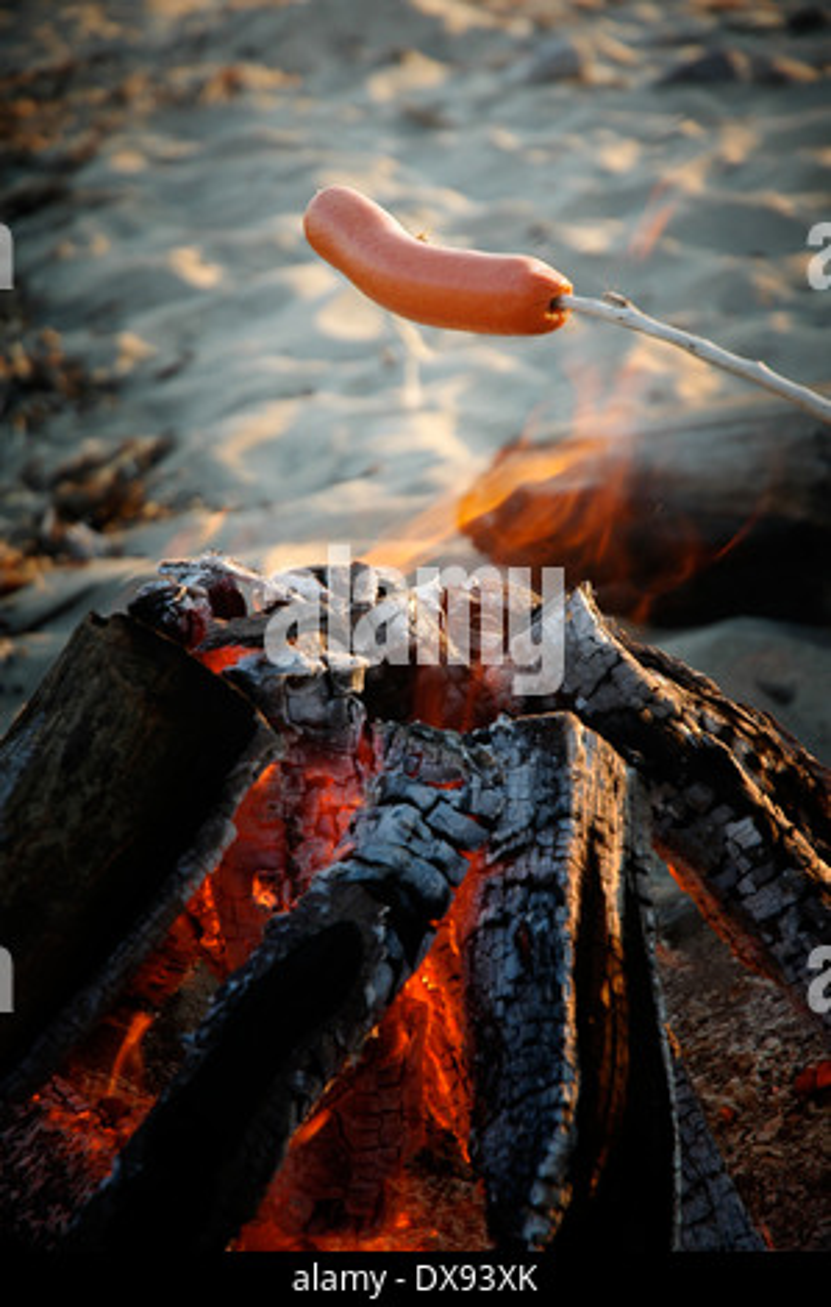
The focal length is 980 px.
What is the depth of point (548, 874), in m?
0.361
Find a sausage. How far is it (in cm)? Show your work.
Pixel: (432, 271)
Edge pixels: (304, 221), (562, 321)
Size in the image = sqrt((562 - 304)^2 + (321 - 221)^2) = 277 px
True size ≈ 13.0 cm
Distance from the camera = focal length * true size / size in the image = 980 * 13.0 / 277 = 46.0 cm
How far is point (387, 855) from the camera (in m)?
0.359
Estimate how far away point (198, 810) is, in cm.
36.7
